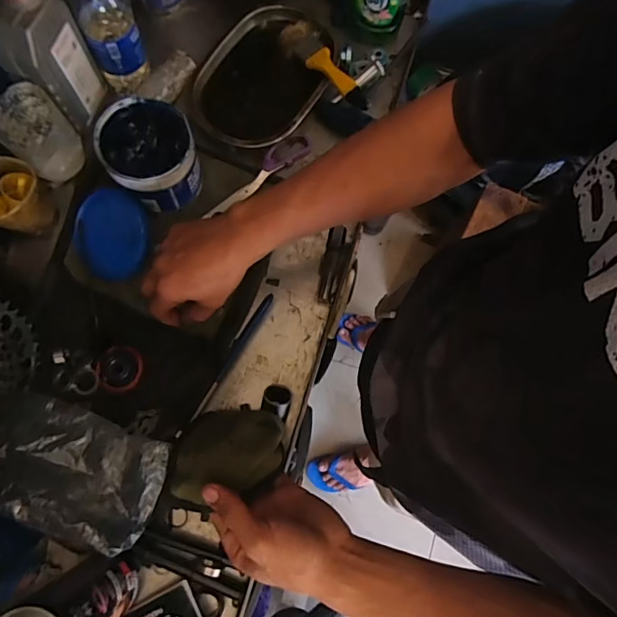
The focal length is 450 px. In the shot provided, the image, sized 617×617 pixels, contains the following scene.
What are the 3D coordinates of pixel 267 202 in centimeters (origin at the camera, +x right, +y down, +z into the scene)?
(-3.8, -9.9, 42.1)

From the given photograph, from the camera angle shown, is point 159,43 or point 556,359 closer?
point 556,359

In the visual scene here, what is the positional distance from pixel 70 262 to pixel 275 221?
0.279m

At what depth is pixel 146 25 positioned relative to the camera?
62.3 centimetres

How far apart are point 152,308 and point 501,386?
344 mm

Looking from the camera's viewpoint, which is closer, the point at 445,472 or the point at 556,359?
the point at 556,359

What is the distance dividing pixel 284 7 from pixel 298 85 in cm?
11.2

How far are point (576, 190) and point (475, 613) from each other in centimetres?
30.7

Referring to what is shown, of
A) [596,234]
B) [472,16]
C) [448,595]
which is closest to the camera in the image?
[596,234]

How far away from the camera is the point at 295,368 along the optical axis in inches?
20.59

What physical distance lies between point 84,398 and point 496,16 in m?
1.165

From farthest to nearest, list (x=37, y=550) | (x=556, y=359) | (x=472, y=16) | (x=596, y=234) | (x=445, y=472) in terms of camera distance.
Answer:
(x=472, y=16), (x=37, y=550), (x=445, y=472), (x=556, y=359), (x=596, y=234)

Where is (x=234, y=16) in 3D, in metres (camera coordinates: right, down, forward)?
(-0.106, -0.420, 0.652)

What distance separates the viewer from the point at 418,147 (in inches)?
14.58

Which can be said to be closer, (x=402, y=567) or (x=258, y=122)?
(x=402, y=567)

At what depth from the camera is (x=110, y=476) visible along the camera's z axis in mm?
477

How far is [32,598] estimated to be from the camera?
1.114ft

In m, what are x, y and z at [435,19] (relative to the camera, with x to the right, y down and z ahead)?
(0.303, -0.688, 1.081)

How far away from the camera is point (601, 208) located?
0.228m

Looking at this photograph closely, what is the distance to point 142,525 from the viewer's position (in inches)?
18.28

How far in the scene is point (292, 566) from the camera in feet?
1.159

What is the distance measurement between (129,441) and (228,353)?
139mm

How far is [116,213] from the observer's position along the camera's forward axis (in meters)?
0.530
